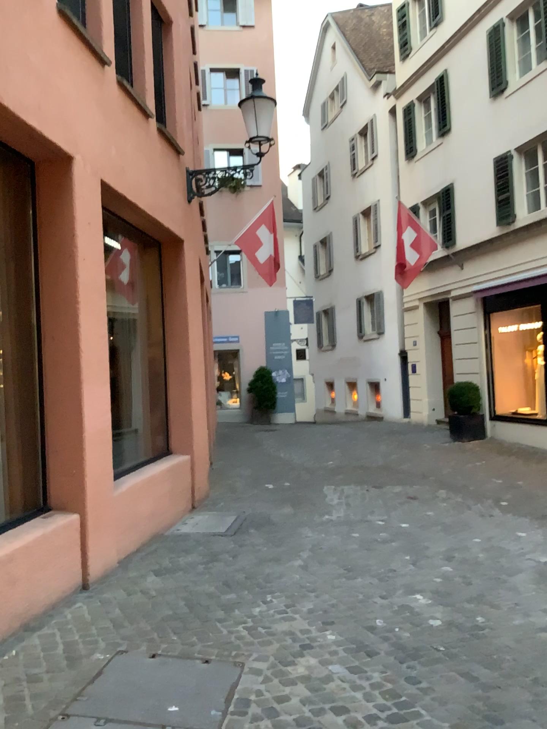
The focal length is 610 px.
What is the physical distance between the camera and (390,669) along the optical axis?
3205mm

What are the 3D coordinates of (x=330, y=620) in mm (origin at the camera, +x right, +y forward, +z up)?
(363, 3811, -1648)

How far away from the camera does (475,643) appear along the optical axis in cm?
355

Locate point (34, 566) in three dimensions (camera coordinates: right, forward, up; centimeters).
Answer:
(-144, 370, -127)

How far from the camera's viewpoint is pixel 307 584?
447 centimetres

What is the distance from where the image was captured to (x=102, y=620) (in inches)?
147

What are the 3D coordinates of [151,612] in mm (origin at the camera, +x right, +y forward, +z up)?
(-773, 3896, -1631)

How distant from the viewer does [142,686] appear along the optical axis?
295 centimetres

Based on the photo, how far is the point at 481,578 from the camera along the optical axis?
15.3 feet

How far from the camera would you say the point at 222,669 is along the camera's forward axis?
3162 mm

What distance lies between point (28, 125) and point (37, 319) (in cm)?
143

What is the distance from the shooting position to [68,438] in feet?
14.7

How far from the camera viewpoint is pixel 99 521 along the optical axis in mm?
4641

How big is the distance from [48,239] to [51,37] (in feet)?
4.57
